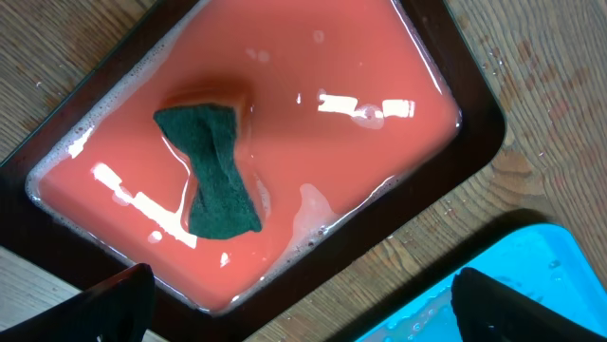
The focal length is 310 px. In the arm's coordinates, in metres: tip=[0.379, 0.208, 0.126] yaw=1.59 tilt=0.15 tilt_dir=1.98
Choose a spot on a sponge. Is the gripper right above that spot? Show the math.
Sponge: at (196, 126)
Going straight down, the gripper lands at: (277, 150)
Offset right in the image ≈ -0.046 m
Offset up in the image ≈ 0.025 m
Image right, in the arm's axes = (cos(yaw), sin(yaw)) = (cos(1.59), sin(1.59)) = (-0.019, 1.000)
Image up, in the arm's axes = (-sin(yaw), cos(yaw)) = (-1.000, -0.019)
Move = offset right · image right + offset up · image up = -0.046 · (-0.019, 1.000) + 0.025 · (-1.000, -0.019) = (-0.024, -0.046) m
Target = tip + move = (0.379, 0.208) + (-0.024, -0.046) = (0.355, 0.162) m
Distance to move = √((-0.024)² + (-0.046)²) = 0.052 m
Lined up (within 0.02 m)? 0.052 ≥ 0.02, so no
